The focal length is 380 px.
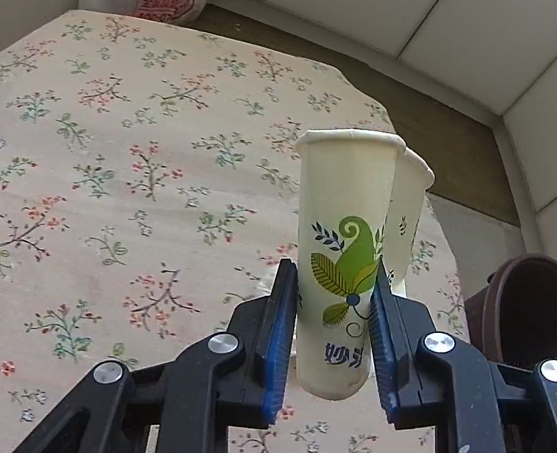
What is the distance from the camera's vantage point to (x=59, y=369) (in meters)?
0.218

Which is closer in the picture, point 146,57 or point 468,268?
point 146,57

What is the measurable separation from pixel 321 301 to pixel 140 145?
0.923 ft

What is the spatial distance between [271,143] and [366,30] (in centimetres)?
68.9

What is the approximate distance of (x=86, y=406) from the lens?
0.060 meters

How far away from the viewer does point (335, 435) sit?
258mm

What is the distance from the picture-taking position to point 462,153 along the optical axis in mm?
952

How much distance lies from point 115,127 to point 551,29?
1052 millimetres

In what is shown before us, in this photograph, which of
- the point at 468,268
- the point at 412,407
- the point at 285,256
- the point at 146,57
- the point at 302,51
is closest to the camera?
the point at 412,407

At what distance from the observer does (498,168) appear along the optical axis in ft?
3.251

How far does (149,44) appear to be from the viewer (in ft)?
1.297

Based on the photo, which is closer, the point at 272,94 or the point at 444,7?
the point at 272,94

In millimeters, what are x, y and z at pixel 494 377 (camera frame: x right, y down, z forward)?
(43, 33, 66)

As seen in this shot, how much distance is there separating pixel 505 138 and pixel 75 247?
1.168m

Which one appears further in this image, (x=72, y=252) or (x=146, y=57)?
(x=146, y=57)

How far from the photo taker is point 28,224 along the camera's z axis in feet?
0.838

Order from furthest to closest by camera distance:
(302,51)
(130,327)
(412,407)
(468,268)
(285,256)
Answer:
1. (302,51)
2. (468,268)
3. (285,256)
4. (130,327)
5. (412,407)

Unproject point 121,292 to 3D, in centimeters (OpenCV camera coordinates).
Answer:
(-11.6, 5.0, 26.2)

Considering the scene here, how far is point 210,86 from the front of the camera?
1.288 feet

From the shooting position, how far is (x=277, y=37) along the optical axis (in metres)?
0.918

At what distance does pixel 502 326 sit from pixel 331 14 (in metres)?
0.815

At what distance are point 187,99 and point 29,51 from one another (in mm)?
206

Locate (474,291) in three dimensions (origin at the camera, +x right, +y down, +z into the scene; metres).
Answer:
(0.409, 0.148, 0.726)
